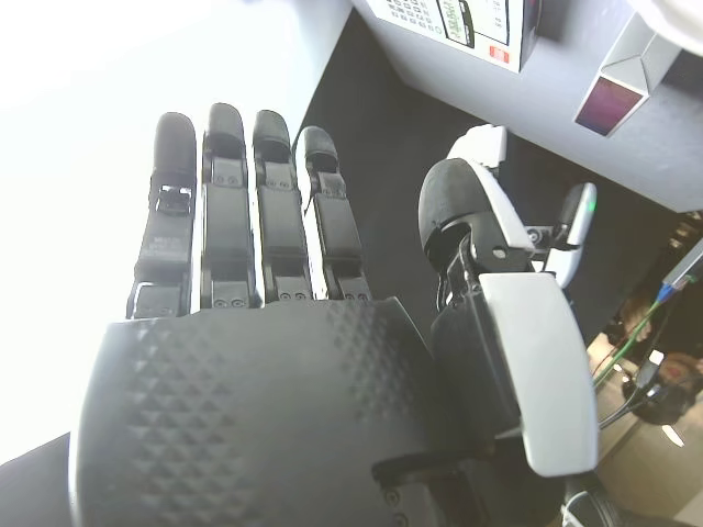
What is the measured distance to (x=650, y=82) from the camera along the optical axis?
0.251 m

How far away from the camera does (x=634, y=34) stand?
0.786ft

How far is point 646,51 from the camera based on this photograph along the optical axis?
0.241m
